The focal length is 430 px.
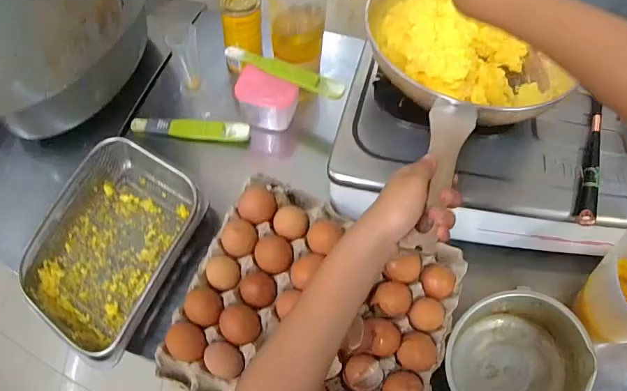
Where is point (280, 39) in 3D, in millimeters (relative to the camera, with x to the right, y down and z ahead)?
(-60, -247, 663)

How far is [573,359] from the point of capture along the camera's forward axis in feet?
1.549

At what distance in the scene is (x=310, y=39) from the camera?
0.682m

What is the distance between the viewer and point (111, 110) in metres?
0.765

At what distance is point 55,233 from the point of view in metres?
0.580

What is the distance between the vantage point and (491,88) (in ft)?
1.728

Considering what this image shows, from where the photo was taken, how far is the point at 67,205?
59.1cm

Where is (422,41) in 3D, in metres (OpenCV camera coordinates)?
(0.146, -0.212, 0.548)

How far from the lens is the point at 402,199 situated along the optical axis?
34.5cm

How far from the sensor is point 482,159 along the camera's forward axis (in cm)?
54.0

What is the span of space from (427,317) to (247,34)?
51.5 centimetres

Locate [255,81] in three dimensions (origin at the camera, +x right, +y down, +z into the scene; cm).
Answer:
(-9.5, -17.3, 64.9)

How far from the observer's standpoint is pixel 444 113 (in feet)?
1.440
